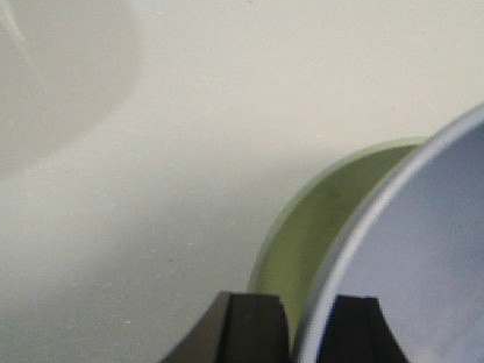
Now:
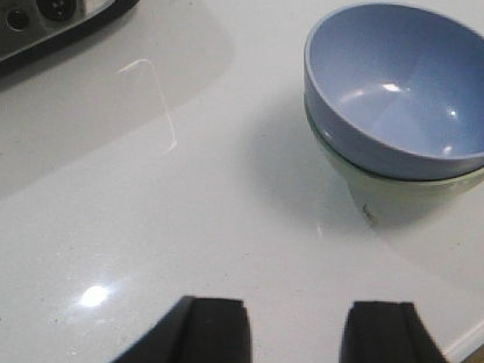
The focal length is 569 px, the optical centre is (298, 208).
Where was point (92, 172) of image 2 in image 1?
out of view
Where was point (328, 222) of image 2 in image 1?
out of view
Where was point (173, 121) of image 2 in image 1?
[18, 204]
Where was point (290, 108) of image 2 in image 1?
[225, 208]
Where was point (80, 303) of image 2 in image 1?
out of view
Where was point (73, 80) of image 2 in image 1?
out of view
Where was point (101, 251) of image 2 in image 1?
out of view
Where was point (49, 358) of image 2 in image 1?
out of view
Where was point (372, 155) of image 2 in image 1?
out of view
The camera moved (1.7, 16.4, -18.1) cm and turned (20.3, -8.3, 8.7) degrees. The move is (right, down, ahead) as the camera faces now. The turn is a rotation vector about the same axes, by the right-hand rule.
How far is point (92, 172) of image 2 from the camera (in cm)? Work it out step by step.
Match in image 1: out of view, so can't triangulate
Estimated depth ≈ 40.1 cm
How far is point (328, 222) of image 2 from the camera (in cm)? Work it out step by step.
Match in image 1: out of view, so can't triangulate
Estimated depth ≈ 36.8 cm
